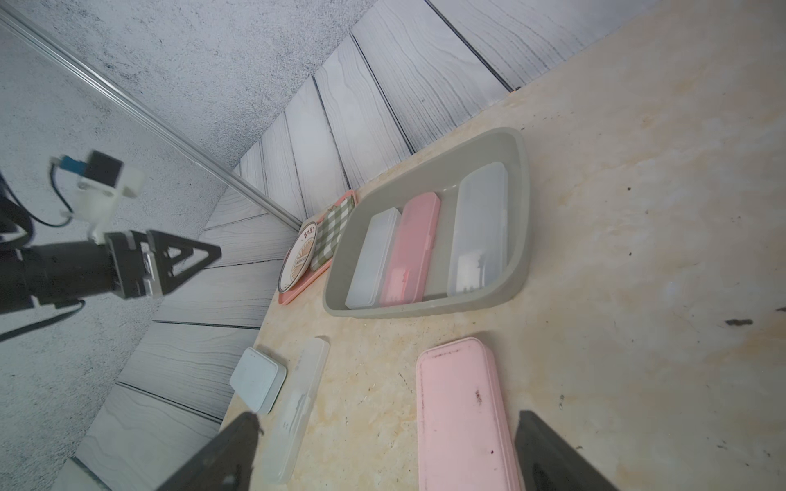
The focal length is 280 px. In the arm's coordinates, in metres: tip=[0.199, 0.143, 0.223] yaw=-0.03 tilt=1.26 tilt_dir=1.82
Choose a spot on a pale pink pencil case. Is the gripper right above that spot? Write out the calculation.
Pale pink pencil case: pixel (465, 445)
Spot straight below the gripper: (562, 468)
Gap right in the image: about -0.068 m
Gap up in the image: about 0.018 m
Image right, in the arm's axes = (cos(yaw), sin(yaw)) = (cos(-0.03), sin(-0.03)) = (1.000, -0.030)
Image up, in the arm's axes = (-sin(yaw), cos(yaw)) = (0.030, 1.000)
Move = gap right * image right + gap up * image up = -0.068 * (1.000, -0.030) + 0.018 * (0.030, 1.000) = (-0.067, 0.020) m
Target = tip + move = (0.199, 0.143) + (-0.067, 0.020) = (0.132, 0.163) m
Distance to move = sqrt((-0.067)^2 + 0.020^2) = 0.070 m
Lined up (within 0.02 m)? 0.070 >= 0.02, so no
